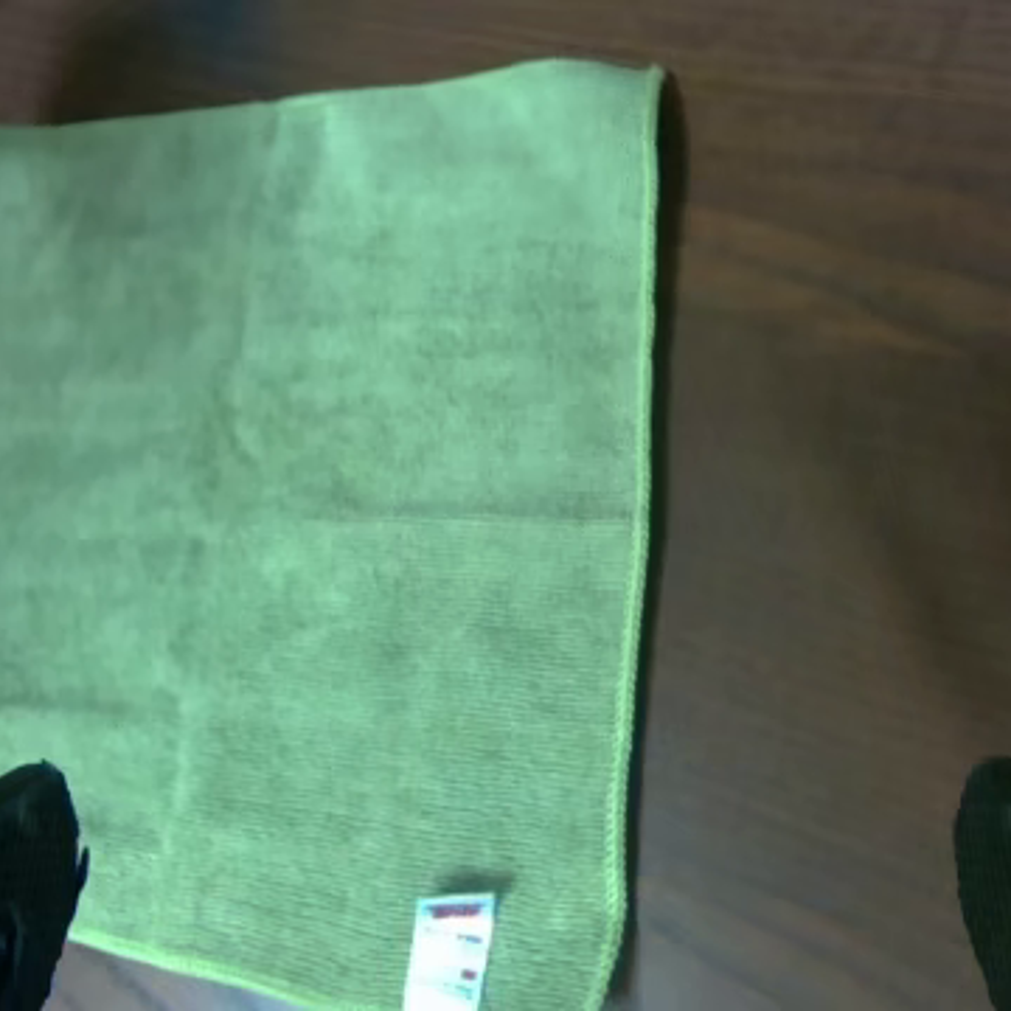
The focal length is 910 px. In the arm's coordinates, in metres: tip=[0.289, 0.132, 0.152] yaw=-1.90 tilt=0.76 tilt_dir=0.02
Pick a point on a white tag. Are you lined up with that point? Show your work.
White tag: pixel (450, 930)
Spot straight below the gripper: (695, 791)
Gap right in the picture ≈ -0.069 m
Gap up in the picture ≈ -0.038 m
Picture right, in the arm's axes = (cos(yaw), sin(yaw)) = (cos(-1.90), sin(-1.90)) = (-0.323, -0.946)
Picture up, in the arm's axes = (-sin(yaw), cos(yaw)) = (0.946, -0.323)
Move = gap right * picture right + gap up * picture up = -0.069 * (-0.323, -0.946) + (-0.038) * (0.946, -0.323) = (-0.014, 0.078) m
New position = tip + move = (0.289, 0.132) + (-0.014, 0.078) = (0.275, 0.210) m
Length of the move = sqrt((-0.014)^2 + 0.078^2) = 0.079 m
Lined up (within 0.02 m)? 0.079 >= 0.02, so no
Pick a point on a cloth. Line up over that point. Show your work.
Cloth: pixel (245, 579)
Spot straight below the gripper: (695, 791)
Gap right in the picture ≈ -0.143 m
Gap up in the picture ≈ 0.065 m
Picture right, in the arm's axes = (cos(yaw), sin(yaw)) = (cos(-1.90), sin(-1.90)) = (-0.323, -0.946)
Picture up, in the arm's axes = (-sin(yaw), cos(yaw)) = (0.946, -0.323)
Move = gap right * picture right + gap up * picture up = -0.143 * (-0.323, -0.946) + 0.065 * (0.946, -0.323) = (0.108, 0.114) m
New position = tip + move = (0.289, 0.132) + (0.108, 0.114) = (0.397, 0.246) m
Length of the move = sqrt(0.108^2 + 0.114^2) = 0.157 m
Already lined up (within 0.02 m)? 0.157 >= 0.02, so no
